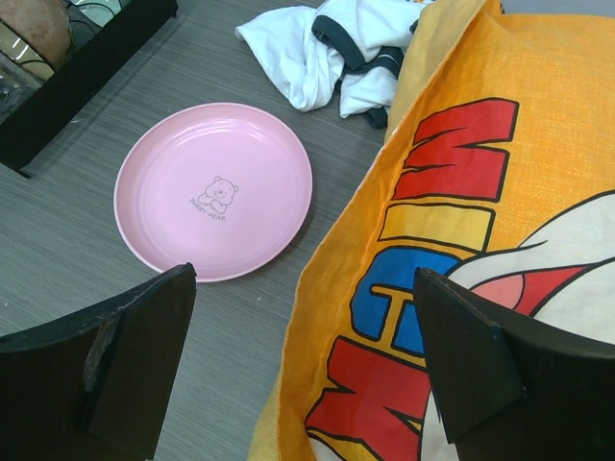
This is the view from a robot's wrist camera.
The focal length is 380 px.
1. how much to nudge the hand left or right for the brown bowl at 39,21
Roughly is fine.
Estimate: 26 centimetres left.
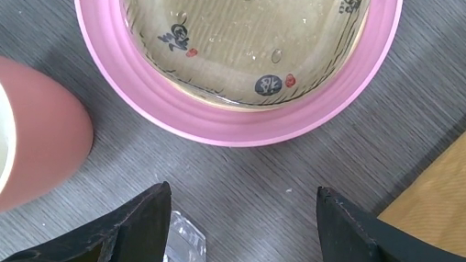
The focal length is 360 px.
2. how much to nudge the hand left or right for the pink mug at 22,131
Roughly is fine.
Estimate: 9 centimetres left.
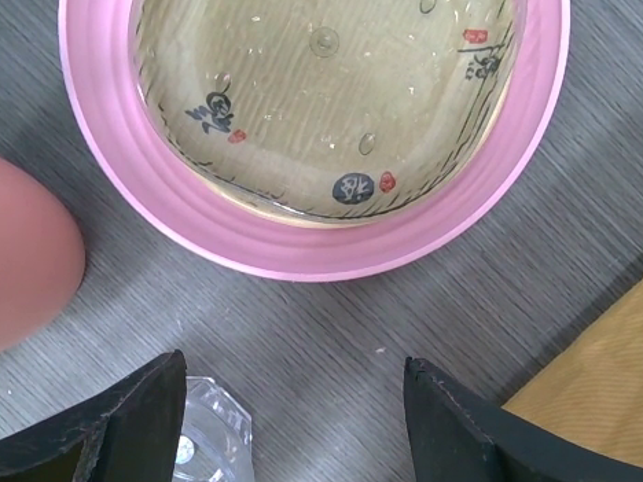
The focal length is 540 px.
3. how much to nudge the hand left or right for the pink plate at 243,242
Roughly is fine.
Estimate: 2 centimetres left.
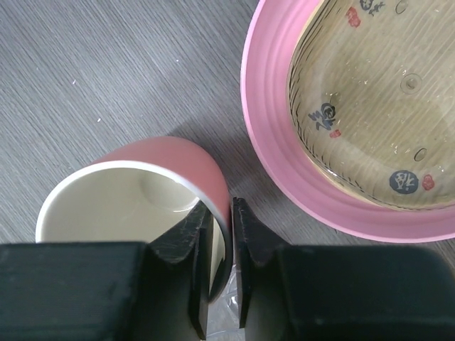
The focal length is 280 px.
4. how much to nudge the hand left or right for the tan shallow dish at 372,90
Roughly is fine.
Estimate: 9 centimetres right.
